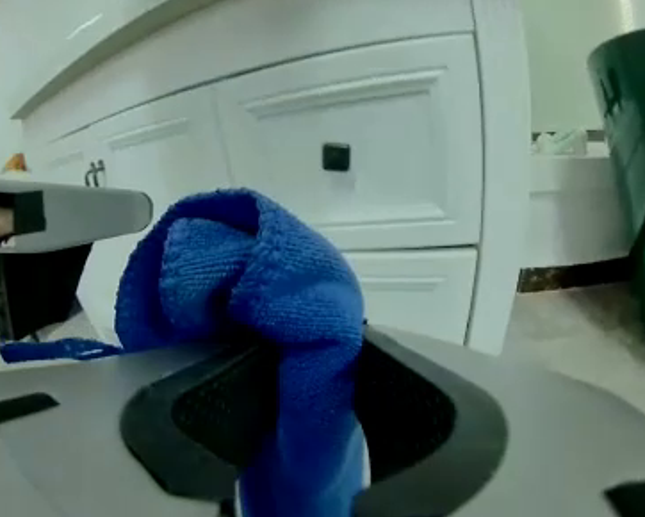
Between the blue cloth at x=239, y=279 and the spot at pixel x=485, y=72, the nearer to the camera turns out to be the blue cloth at x=239, y=279.
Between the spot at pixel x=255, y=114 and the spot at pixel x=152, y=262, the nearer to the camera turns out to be the spot at pixel x=152, y=262.
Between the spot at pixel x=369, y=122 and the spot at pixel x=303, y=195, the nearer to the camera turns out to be the spot at pixel x=369, y=122.
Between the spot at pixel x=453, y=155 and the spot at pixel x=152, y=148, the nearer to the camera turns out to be the spot at pixel x=453, y=155.
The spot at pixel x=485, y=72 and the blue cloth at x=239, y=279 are 280 mm apart.
